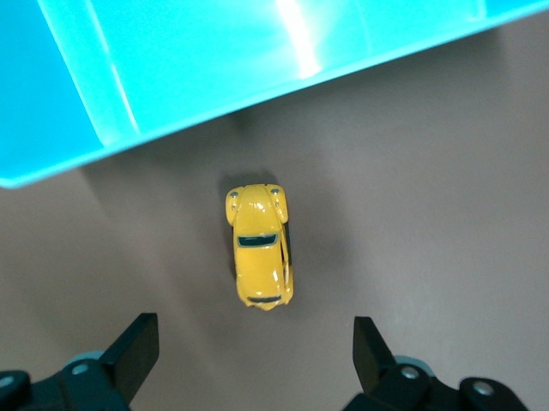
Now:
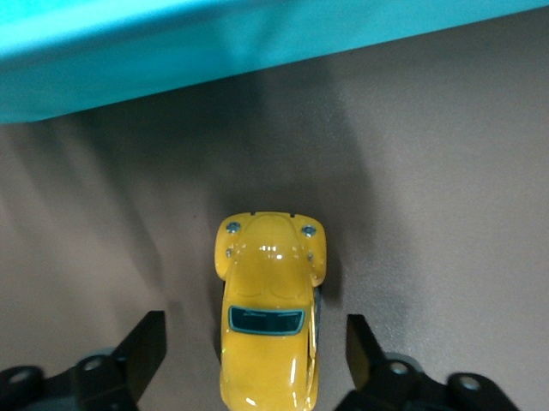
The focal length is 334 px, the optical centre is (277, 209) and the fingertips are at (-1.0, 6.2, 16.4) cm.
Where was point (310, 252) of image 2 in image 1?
[277, 202]
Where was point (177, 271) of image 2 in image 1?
[204, 226]
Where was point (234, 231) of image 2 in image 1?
[235, 196]
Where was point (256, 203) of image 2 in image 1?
[245, 181]
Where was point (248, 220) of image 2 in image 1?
[242, 190]
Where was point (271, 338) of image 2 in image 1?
[261, 248]
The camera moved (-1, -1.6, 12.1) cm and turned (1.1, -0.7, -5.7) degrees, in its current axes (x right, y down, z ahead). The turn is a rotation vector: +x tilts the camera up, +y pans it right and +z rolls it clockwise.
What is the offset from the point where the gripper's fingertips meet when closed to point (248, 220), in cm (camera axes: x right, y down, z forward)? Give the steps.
Same point in image 1: (242, 190)
Lens distortion: small, but the point shifts too little to triangulate reliably
Estimated depth ≈ 14.7 cm
Right of the camera = (x − centre x) × depth ÷ focal length = (248 − 277) × 14.7 ÷ 334 = -1.3 cm
Down from the camera = (y − centre y) × depth ÷ focal length = (220 − 209) × 14.7 ÷ 334 = 0.5 cm
Offset = (right, down, depth) − fingertips = (-1.3, 0.5, 14.7) − (-1.0, 6.2, 16.4) = (-0.3, -5.7, -1.7) cm
If I closed now, would that point be between the fingertips? no
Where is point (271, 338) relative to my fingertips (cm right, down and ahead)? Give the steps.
Same point in image 1: (261, 248)
Lens distortion: small
Corrected for the turn = (261, 248) rotated by (-1.1, 0.7, 5.7) degrees = (261, 253)
Disparity in y = 253 − 338 = -85 px
Pixels from centre = 253 − 209 = 44 px
Depth = (focal length × move down − pixels from centre × move ahead) ÷ disparity = (334 × (-1.6) − 44 × 12.1) ÷ (-85) = (-534.4 − 532.4) ÷ (-85) = -1066.8 ÷ (-85) = 12.6 cm
Right of the camera = (x − centre x) × depth ÷ focal length = (271 − 277) × 12.6 ÷ 334 = -0.2 cm
Down from the camera = (y − centre y) × depth ÷ focal length = (338 − 209) × 12.6 ÷ 334 = 4.9 cm
Offset = (right, down, depth) − fingertips = (-0.2, 4.9, 12.6) − (-1.0, 6.2, 16.4) = (0.8, -1.3, -3.8) cm
If I closed now, would that point be between the fingertips? maybe
